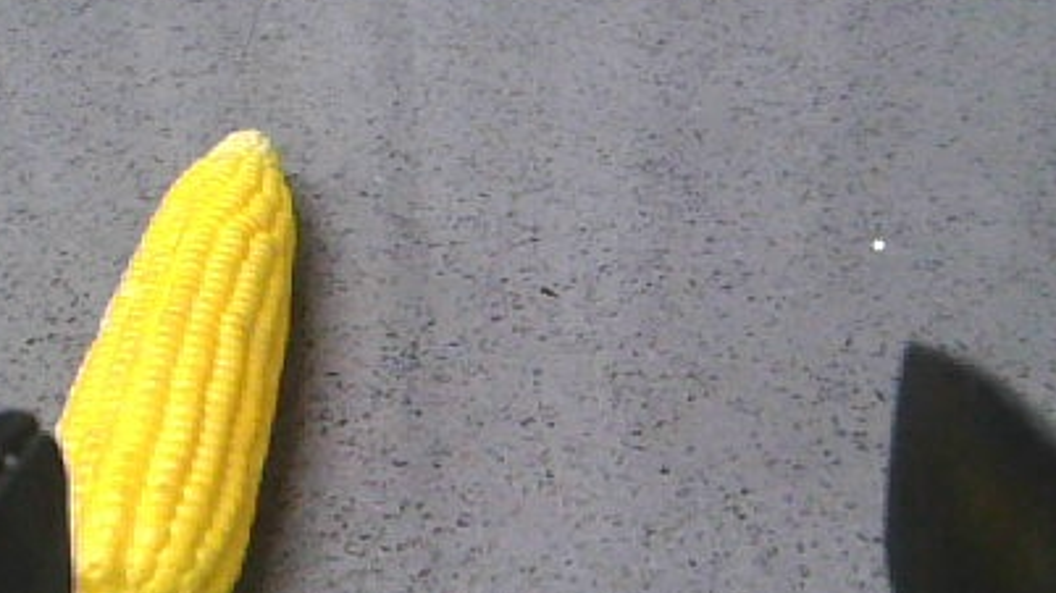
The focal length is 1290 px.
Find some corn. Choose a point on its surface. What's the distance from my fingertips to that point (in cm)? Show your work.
Where the fingertips would meet: pixel (494, 494), depth ≈ 11.7 cm
Corn: pixel (164, 431), depth ≈ 29.9 cm
Ahead = object depth − fingertip depth = 29.9 − 11.7 = 18.2 cm
Right of the fingertips ≈ -7.1 cm
Down from the fingertips ≈ 3.5 cm
Total distance = √(ahead² + right² + down²) = √(18.2² + (-7.1)² + 3.5²) = 19.8 cm
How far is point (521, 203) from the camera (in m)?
0.431
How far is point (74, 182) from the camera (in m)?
0.449
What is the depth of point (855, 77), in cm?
48.3
